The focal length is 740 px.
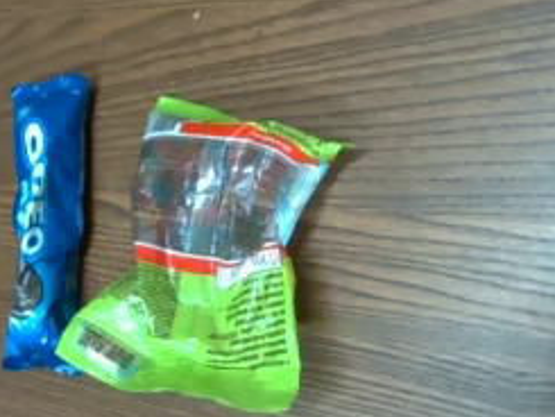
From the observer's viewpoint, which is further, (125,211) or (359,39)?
(125,211)

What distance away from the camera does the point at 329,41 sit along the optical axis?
0.419m

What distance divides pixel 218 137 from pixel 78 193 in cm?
12.1

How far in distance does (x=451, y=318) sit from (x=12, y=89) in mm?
326

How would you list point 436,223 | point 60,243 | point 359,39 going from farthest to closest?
point 60,243 → point 359,39 → point 436,223

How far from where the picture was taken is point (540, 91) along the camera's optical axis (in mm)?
365

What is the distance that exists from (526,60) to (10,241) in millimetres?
360

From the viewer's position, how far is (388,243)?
394mm

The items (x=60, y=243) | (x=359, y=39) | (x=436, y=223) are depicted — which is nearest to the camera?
(x=436, y=223)

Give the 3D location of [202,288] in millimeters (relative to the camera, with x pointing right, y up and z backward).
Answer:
(-41, -43, -399)

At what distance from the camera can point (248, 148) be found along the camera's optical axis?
394 mm

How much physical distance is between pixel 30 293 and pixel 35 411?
0.093 m

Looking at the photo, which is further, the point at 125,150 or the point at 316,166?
the point at 125,150

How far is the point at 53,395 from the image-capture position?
19.24 inches

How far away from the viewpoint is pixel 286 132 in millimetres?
391

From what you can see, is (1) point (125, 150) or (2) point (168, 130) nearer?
(2) point (168, 130)

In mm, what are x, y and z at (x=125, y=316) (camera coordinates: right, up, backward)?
(-83, -59, -404)

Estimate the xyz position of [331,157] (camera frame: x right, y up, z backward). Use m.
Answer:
(0.029, 0.028, -0.398)

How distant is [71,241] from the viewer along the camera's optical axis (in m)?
0.466

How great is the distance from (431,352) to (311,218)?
0.098 meters

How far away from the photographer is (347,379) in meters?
0.398

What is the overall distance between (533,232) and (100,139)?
27.9cm

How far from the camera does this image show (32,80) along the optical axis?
0.518 metres
